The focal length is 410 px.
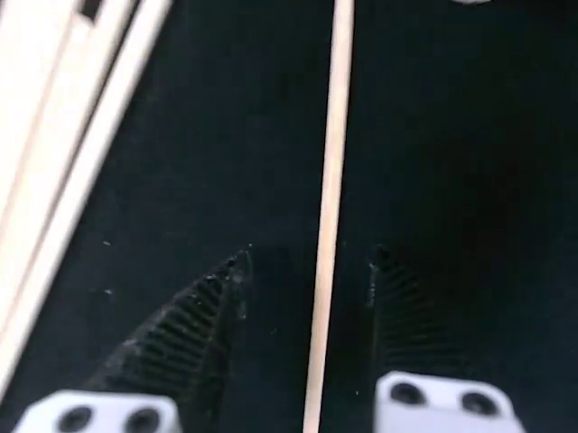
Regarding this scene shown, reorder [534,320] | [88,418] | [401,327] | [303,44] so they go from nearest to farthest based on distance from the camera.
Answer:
1. [88,418]
2. [401,327]
3. [303,44]
4. [534,320]

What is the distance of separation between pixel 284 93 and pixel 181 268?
0.066 metres

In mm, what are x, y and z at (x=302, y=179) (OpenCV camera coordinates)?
(6, -10, 135)

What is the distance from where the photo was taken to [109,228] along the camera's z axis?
0.428 ft

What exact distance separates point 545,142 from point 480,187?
0.088 feet

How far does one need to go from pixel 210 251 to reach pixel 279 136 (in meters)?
0.044

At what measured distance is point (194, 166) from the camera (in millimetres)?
130

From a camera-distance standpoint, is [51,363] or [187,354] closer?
[187,354]

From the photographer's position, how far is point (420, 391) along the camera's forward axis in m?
0.077

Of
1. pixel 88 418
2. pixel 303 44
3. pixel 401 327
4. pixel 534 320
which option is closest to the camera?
pixel 88 418

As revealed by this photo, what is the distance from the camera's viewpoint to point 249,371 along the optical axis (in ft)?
0.473

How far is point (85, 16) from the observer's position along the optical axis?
0.377 ft

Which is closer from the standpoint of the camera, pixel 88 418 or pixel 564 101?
pixel 88 418

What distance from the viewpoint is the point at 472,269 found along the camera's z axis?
0.151 meters

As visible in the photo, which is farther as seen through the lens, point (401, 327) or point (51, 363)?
point (51, 363)

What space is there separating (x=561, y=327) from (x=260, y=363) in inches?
4.72

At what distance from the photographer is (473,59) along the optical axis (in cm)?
13.4

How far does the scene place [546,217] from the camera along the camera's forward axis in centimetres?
15.0

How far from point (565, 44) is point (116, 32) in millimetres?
143

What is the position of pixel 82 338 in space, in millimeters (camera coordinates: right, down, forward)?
(-67, 43, 138)

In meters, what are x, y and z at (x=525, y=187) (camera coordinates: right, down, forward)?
(0.086, -0.009, 0.146)

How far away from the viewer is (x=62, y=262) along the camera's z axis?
5.16 inches

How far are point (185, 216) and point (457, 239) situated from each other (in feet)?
0.314
